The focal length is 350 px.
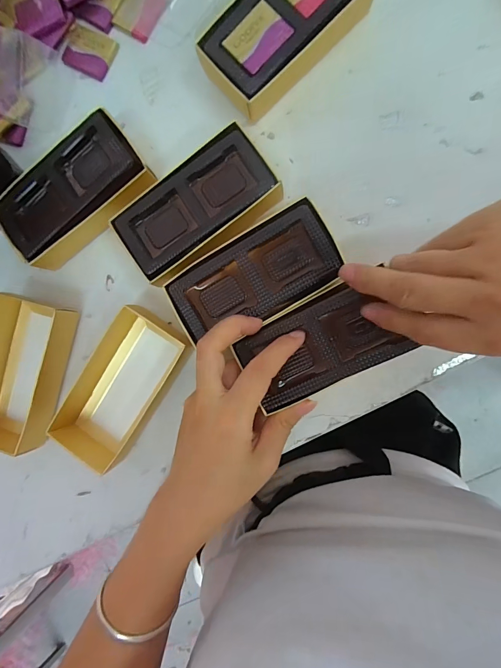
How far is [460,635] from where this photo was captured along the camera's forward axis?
0.539 feet

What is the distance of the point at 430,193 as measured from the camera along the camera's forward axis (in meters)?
0.24

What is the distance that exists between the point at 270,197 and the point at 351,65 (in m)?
0.12

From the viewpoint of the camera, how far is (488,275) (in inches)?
5.72

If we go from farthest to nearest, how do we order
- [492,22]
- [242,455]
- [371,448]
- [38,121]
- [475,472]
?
[475,472], [371,448], [38,121], [492,22], [242,455]

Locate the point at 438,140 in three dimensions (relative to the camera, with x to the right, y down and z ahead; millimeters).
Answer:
(132, -136, 245)

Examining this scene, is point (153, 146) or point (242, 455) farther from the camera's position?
point (153, 146)

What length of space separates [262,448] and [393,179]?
210 millimetres

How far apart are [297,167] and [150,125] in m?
0.12

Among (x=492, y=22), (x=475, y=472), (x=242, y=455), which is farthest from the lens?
(x=475, y=472)

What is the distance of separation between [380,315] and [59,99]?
1.004 feet

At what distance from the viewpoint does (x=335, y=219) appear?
0.844 ft

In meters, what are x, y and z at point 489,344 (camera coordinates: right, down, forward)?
(0.106, 0.005, 0.155)

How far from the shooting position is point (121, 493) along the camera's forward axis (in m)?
0.28

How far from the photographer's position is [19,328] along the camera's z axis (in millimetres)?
290

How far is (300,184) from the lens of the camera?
0.26m

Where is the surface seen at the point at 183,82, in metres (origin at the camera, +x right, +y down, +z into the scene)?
(-0.052, -0.195, 0.270)

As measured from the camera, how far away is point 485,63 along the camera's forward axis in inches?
9.42

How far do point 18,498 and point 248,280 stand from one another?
273mm

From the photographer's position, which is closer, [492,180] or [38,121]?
[492,180]

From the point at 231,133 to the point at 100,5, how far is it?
0.552 ft

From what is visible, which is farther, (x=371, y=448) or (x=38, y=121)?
(x=371, y=448)

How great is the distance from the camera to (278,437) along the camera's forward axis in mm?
232
